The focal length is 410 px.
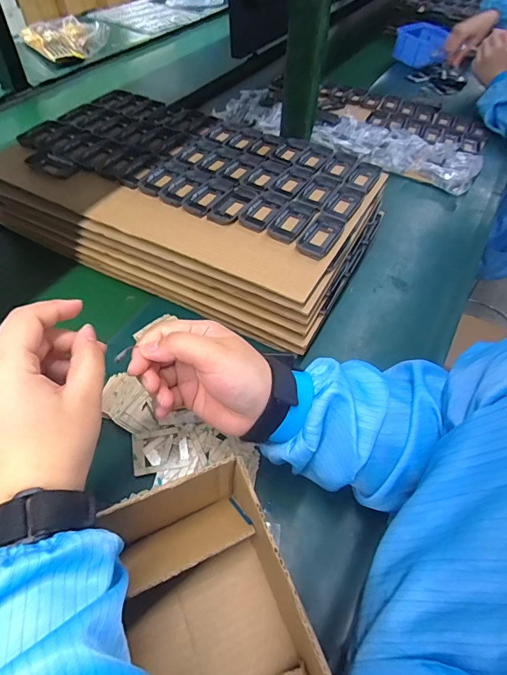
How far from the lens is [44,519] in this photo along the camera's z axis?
212mm

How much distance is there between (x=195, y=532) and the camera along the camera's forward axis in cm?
33.9

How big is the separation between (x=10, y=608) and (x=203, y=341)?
18.2 cm

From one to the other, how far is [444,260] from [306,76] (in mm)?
333

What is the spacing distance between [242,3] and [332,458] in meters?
1.052

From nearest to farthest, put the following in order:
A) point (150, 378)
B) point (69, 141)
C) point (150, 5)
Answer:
point (150, 378)
point (69, 141)
point (150, 5)

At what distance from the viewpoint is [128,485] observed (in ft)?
1.272

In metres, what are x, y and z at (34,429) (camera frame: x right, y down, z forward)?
(-0.120, 0.050, 0.223)

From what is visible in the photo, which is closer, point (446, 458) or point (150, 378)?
point (446, 458)

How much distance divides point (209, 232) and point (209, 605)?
1.274 feet

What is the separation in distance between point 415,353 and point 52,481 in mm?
411

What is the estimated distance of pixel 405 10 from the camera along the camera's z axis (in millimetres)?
1161

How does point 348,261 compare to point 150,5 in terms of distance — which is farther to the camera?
point 150,5

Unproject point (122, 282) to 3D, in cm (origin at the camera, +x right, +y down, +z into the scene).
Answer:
(-18.1, -7.6, 56.1)

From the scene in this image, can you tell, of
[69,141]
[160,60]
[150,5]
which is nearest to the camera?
[69,141]

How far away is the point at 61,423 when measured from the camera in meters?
0.233

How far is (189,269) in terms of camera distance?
0.485 m

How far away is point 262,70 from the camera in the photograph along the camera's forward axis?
3.466 ft

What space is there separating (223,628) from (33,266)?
601mm

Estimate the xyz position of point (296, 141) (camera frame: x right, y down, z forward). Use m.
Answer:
(0.067, -0.305, 0.631)

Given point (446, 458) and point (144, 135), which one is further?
point (144, 135)

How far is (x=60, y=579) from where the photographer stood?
0.651ft

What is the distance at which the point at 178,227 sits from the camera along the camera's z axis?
0.505 meters
